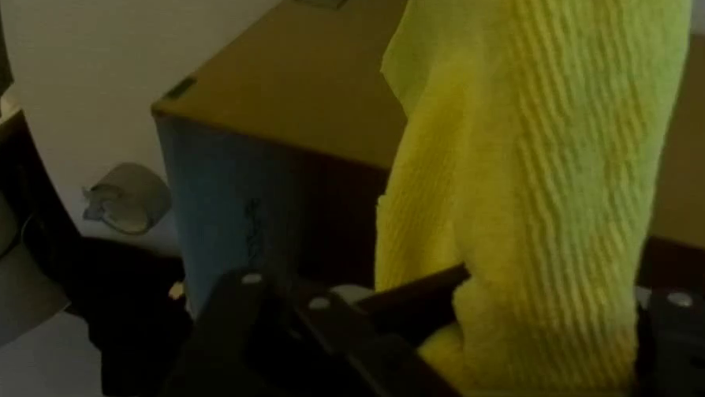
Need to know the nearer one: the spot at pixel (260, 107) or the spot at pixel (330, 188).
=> The spot at pixel (260, 107).
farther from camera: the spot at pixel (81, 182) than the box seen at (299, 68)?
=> Yes.
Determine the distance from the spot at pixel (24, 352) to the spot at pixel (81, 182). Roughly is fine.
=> ~1.65 metres.
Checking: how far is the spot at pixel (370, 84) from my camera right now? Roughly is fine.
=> ~0.34 metres.
